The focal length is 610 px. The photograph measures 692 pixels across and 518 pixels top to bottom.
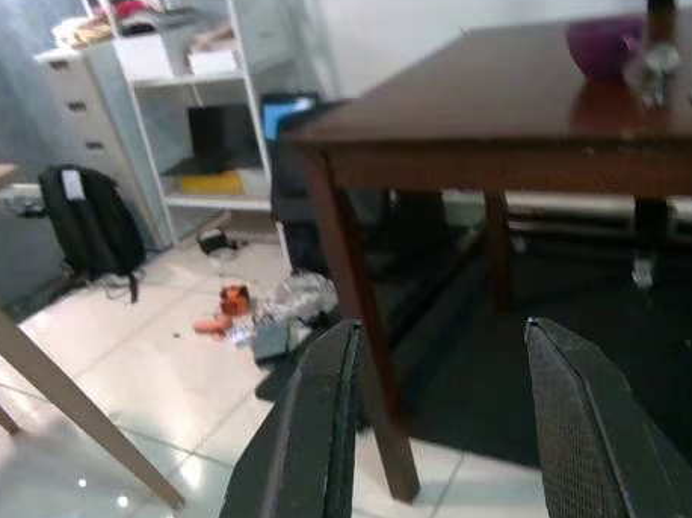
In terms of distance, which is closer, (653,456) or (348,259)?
(653,456)

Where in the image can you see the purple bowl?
[608, 47]

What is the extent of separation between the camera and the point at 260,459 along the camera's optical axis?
0.076 metres

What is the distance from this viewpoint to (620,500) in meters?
0.068

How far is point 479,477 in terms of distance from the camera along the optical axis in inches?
40.64

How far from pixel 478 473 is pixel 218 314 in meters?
0.886

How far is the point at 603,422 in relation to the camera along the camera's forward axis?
7.6 cm

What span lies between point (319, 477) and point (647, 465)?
0.125ft

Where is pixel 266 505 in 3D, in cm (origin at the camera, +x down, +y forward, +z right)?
(2.8, 6.9, -0.9)

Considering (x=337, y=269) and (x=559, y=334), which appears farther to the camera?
(x=337, y=269)

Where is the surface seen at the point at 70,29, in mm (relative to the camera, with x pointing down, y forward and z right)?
(-700, 1918, -839)

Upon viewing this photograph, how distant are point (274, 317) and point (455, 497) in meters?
0.732

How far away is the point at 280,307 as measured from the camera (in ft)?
5.348

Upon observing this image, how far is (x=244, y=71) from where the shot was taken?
166.2 cm

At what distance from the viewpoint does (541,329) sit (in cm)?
10.0

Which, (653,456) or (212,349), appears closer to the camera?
(653,456)

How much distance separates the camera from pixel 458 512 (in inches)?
38.52

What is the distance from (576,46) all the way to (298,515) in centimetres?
73.8
